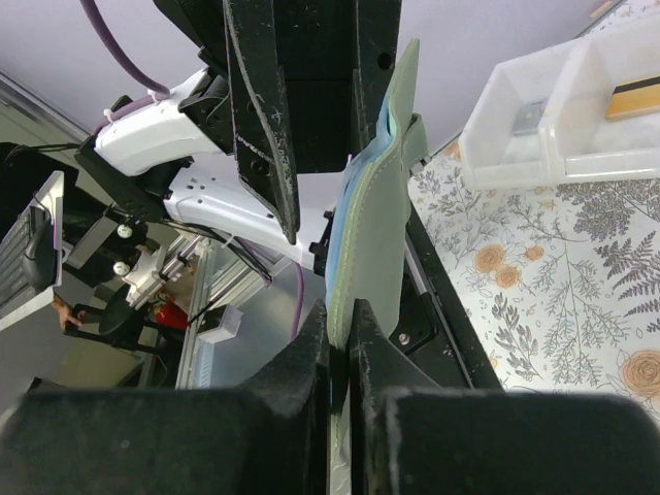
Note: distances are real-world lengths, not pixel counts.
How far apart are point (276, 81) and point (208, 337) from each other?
0.780m

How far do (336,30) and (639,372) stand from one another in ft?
1.152

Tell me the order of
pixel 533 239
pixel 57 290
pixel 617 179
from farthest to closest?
pixel 57 290 > pixel 533 239 > pixel 617 179

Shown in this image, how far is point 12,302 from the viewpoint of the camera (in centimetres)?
76.0

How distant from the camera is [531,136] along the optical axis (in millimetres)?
583

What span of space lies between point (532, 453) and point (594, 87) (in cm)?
59.4

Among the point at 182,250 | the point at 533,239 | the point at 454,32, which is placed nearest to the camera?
the point at 533,239

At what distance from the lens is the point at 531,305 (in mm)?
455

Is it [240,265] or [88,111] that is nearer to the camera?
[88,111]

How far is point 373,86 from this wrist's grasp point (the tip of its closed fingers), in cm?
10.7

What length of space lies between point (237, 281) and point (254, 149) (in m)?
0.819

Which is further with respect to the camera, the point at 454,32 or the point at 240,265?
the point at 240,265

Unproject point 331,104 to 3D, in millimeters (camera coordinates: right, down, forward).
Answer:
(1, -74, 231)

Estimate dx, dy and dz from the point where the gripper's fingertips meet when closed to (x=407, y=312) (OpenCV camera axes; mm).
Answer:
(96, 64, 422)

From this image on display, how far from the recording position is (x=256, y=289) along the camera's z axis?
0.919 m

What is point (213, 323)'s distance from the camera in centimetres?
88.0

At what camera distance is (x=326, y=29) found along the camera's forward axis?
21.0cm

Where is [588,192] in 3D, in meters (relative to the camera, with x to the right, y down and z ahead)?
(0.286, -0.061, 0.482)

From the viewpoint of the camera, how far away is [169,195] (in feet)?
1.750

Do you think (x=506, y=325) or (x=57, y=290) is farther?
(x=57, y=290)

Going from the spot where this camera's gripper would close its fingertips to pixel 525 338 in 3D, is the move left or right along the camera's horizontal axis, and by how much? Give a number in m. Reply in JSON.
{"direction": "right", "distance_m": 0.192}

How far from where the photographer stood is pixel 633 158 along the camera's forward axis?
417 millimetres

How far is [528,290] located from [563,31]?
0.508m

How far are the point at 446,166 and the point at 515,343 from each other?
1.118ft

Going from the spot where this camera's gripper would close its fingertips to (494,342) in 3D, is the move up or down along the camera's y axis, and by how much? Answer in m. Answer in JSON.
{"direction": "down", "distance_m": 0.080}

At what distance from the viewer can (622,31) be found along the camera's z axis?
47.6 centimetres

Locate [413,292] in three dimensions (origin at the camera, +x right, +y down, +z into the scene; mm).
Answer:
(110, 59, 586)
